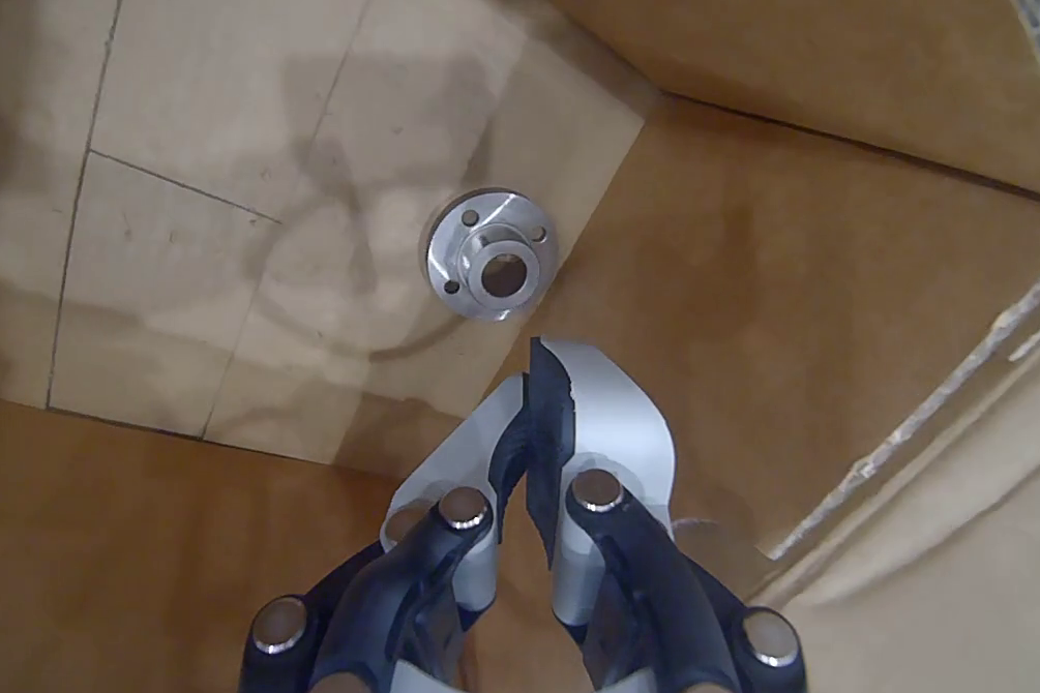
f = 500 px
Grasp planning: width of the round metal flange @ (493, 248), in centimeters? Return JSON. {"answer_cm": 5.4}
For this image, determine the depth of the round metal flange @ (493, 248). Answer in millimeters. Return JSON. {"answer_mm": 190}
